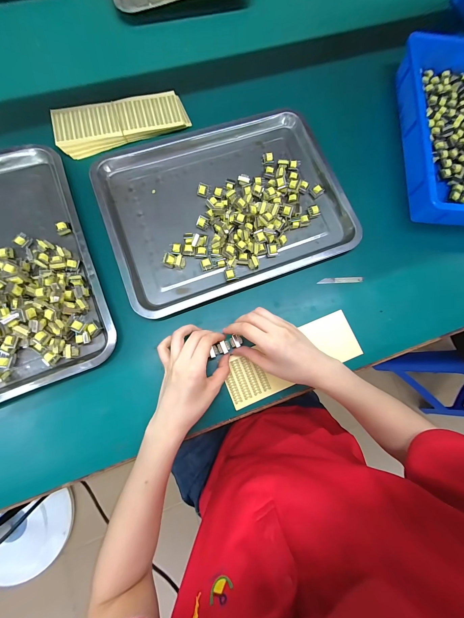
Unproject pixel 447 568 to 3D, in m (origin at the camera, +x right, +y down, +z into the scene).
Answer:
(0.144, 0.173, 0.163)

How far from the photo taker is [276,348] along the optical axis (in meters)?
0.301

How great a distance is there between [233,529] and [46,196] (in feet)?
1.790

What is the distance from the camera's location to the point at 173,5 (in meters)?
0.498

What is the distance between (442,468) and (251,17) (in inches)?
33.39

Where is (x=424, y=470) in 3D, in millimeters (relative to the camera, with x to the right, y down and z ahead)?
(198, 166, 251)

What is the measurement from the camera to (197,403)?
297 millimetres

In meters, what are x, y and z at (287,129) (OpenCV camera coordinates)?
(0.102, -0.332, 0.450)

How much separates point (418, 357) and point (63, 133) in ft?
3.591

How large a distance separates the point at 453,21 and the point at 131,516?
1030mm

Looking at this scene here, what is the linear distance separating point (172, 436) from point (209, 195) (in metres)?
0.371

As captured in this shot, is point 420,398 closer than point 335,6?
No

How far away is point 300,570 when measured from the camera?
0.204 m

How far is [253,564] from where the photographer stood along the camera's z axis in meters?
0.230

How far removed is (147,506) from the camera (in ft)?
0.945

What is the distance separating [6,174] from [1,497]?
0.485 m

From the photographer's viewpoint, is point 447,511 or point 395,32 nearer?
point 447,511

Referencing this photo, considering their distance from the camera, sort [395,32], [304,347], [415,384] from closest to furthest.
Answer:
1. [304,347]
2. [395,32]
3. [415,384]

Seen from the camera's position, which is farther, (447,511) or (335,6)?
(335,6)

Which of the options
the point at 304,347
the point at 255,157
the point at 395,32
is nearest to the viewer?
the point at 304,347

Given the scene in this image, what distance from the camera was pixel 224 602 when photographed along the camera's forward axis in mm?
215

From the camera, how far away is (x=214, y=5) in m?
0.512

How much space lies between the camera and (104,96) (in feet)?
1.760
